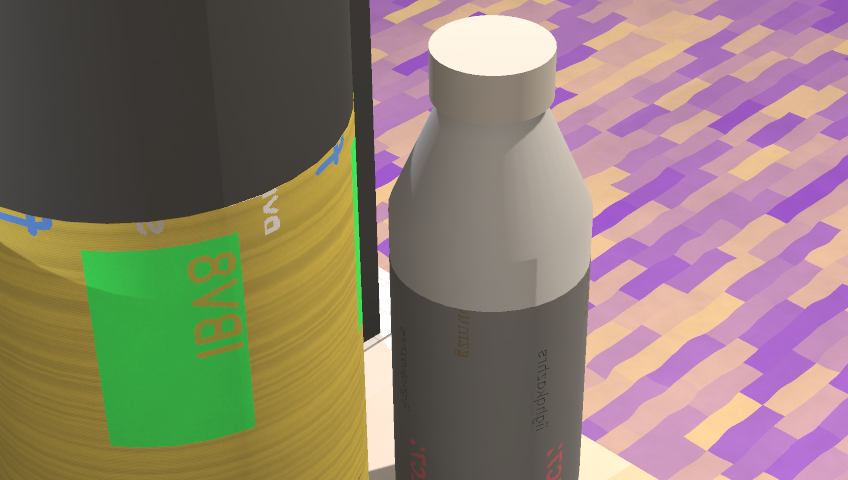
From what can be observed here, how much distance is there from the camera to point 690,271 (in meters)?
1.617

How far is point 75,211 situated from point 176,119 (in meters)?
0.028

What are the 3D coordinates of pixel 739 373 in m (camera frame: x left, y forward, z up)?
(-0.276, 1.491, -0.117)

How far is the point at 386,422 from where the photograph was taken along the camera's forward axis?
0.511 meters

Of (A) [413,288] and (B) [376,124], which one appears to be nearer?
(A) [413,288]

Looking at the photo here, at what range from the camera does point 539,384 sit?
0.428 meters

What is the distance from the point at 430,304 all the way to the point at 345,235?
0.060 meters

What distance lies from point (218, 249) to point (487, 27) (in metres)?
0.106

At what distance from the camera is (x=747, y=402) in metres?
1.458

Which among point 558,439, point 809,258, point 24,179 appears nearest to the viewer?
point 24,179

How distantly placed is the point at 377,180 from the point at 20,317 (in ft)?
4.642

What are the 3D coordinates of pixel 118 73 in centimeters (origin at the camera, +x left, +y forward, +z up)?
(5.4, 30.4, 3.0)

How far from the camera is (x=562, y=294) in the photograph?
16.39 inches

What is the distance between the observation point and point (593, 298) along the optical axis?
1.583 m

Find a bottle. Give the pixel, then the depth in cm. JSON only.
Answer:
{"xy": [489, 267], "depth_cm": 40.4}

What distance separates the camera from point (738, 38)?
2000 millimetres

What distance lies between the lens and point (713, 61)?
1955 millimetres

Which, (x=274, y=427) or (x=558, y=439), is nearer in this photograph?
(x=274, y=427)
